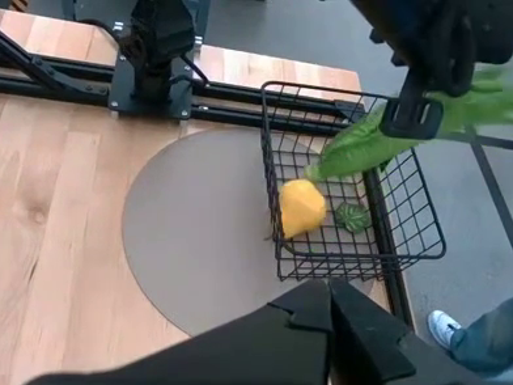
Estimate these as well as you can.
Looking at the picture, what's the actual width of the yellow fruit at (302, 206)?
6.5 centimeters
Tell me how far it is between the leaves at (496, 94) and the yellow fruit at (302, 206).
27.1 centimeters
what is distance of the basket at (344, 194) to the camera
70.7 centimeters
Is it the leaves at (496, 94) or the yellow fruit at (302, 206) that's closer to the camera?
The leaves
